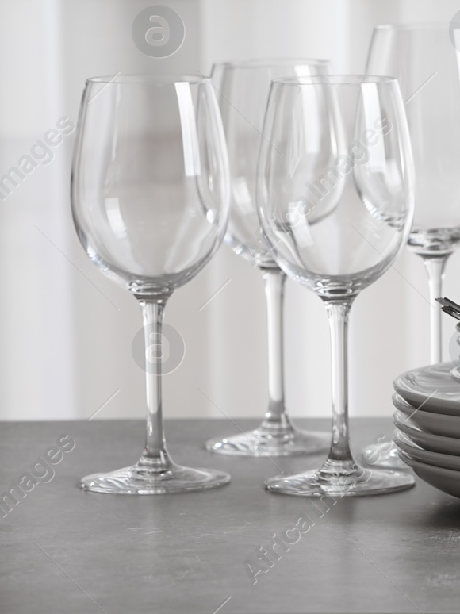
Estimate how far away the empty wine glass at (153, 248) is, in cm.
188.2
